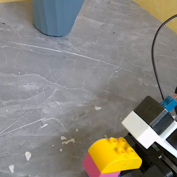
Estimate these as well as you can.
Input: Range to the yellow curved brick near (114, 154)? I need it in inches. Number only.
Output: 8.5
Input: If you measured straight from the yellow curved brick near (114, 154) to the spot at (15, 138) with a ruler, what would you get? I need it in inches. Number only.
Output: 6.6
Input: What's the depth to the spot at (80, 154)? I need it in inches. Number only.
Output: 12.8
